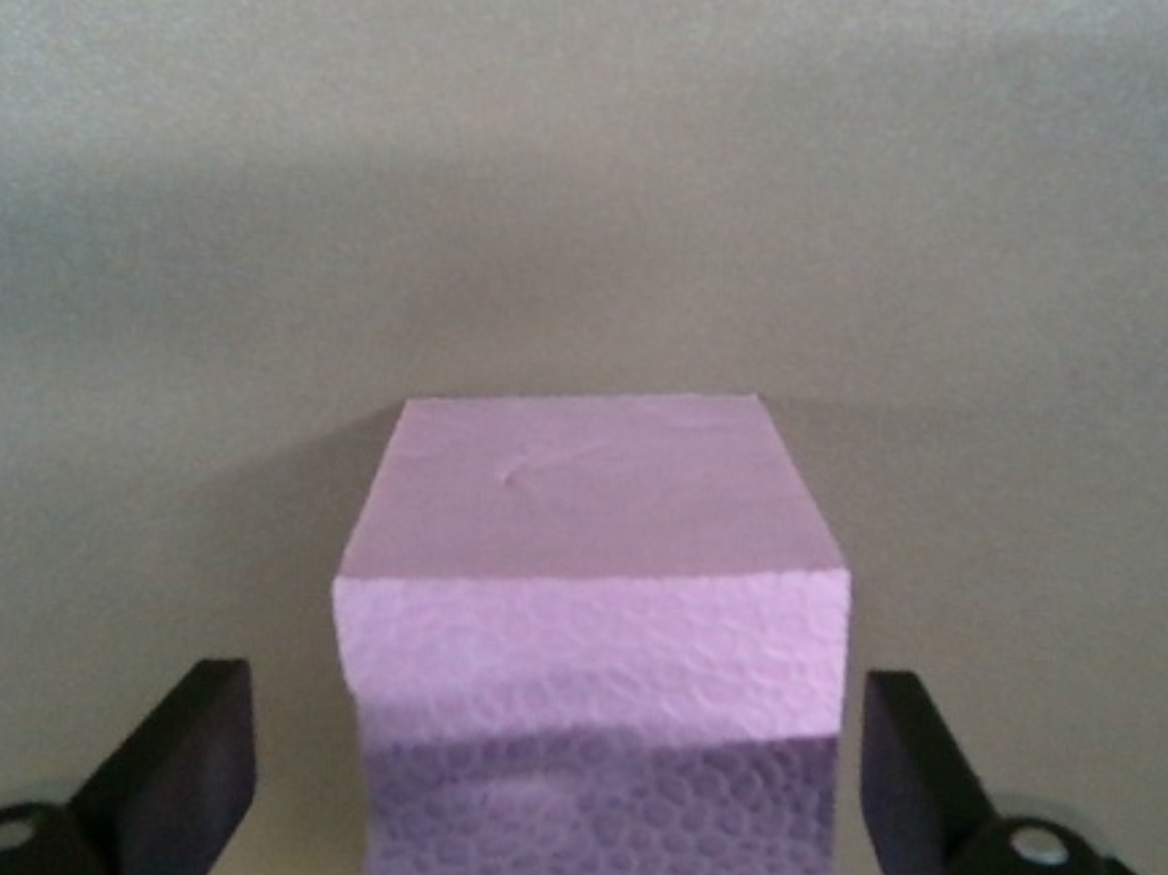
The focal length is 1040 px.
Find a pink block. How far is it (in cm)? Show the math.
Position in the image: (592, 599)
Edges: (350, 680), (841, 680)
Span in pixels = 841 - 350 = 491 px
Real span ≈ 5.7 cm
Depth = focal length · real span / span in pixels = 1040 · 5.7 / 491 = 12.1 cm
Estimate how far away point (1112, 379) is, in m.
0.177
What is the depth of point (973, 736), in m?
0.195
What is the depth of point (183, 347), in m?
0.172
